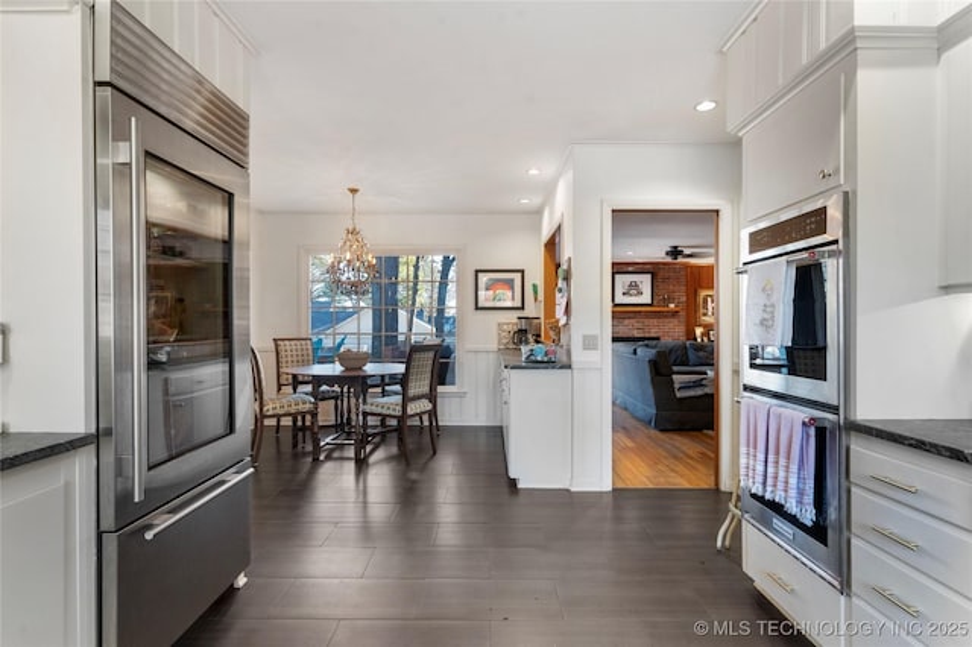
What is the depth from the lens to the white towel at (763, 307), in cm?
193.6
